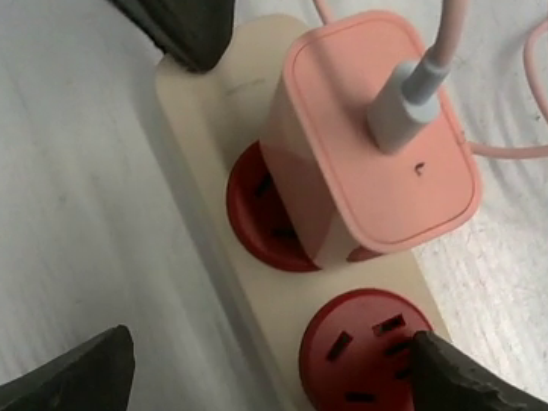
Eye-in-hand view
Looking from the camera, should the label 'the beige power strip is on the right of the pink charger plug' be rejected?
Answer:
yes
Sorting the beige power strip and the pink charger plug by pixel row counted from the top, largest first, which ends up first in the list: the beige power strip or the pink charger plug?
Answer:
the pink charger plug
If this photo were mirrored left-to-right, would the beige power strip appear on the left or right of the pink charger plug?
Answer:
right
With scissors working up from the picture's bottom, which of the pink charger plug or the beige power strip do they reach first?
Answer:
the pink charger plug
